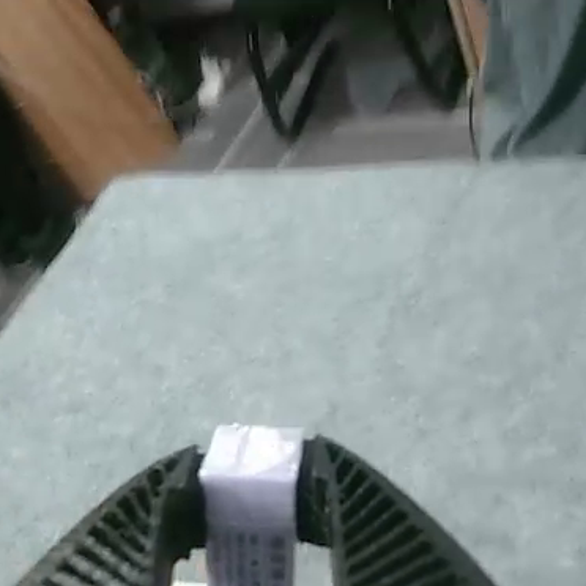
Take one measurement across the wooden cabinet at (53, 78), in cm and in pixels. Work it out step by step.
Physical size ~ 28.4 cm
Opposite edges: (17, 103), (114, 39)
Apparent size = sqrt((114 - 17)**2 + (103 - 39)**2) = 116 px
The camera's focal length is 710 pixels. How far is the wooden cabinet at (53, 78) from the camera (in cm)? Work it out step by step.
Depth = focal length * physical size / apparent size = 710 * 28.4 / 116 = 173.8 cm
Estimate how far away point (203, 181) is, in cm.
63.4
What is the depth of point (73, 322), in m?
0.597
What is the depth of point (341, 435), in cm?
41.5
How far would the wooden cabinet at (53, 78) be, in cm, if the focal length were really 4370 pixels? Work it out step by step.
Depth = focal length * physical size / apparent size = 4370 * 28.4 / 116 = 1069.9 cm
